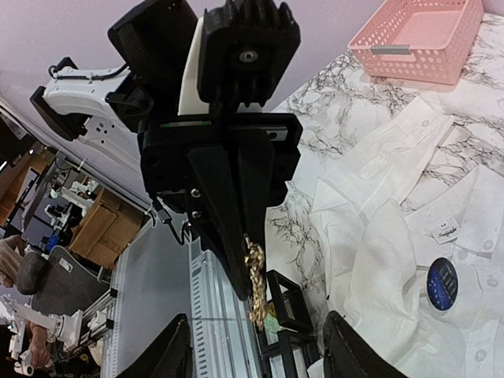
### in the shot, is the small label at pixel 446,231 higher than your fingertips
yes

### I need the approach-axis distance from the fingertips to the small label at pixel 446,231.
14 centimeters

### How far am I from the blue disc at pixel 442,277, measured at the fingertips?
17 centimeters

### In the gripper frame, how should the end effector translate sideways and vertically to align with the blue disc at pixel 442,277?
15 centimeters to the right, then 5 centimeters down

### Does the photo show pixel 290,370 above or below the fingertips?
below

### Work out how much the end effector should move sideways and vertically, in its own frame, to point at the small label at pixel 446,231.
22 centimeters to the right, then 6 centimeters down

